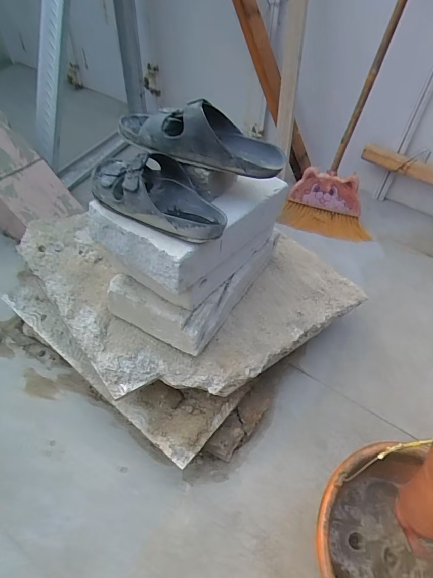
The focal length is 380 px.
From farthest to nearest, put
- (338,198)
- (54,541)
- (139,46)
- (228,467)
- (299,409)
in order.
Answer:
1. (139,46)
2. (338,198)
3. (299,409)
4. (228,467)
5. (54,541)

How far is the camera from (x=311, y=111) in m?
1.371

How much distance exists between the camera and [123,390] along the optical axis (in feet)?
2.189

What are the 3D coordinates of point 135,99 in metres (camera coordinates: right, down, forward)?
(-0.325, -0.758, 1.513)

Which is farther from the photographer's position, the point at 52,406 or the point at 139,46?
the point at 139,46

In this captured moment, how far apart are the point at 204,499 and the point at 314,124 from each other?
130.6 centimetres

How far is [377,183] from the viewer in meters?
1.320

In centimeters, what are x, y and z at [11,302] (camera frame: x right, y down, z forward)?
(-47.9, 3.1, 88.4)

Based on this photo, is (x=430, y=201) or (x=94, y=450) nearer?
(x=94, y=450)

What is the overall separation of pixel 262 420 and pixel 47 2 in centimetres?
117.9

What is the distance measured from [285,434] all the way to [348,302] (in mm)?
315

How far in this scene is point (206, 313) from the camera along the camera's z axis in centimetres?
65.8

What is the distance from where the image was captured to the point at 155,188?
0.610 metres

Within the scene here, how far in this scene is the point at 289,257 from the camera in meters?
0.915

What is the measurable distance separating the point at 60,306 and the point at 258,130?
3.365 feet

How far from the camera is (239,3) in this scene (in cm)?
103.4

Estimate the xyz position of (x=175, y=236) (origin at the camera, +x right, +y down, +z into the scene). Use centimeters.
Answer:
(-5.9, -7.5, 54.2)

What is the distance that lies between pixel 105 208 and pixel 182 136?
0.521ft

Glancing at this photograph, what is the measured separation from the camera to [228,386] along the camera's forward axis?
2.228ft

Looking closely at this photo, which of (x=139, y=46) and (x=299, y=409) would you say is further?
(x=139, y=46)

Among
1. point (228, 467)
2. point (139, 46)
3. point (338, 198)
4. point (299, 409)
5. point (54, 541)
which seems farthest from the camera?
point (139, 46)

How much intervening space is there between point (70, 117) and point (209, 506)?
1243 mm

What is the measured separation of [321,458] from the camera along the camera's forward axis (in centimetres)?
77.4
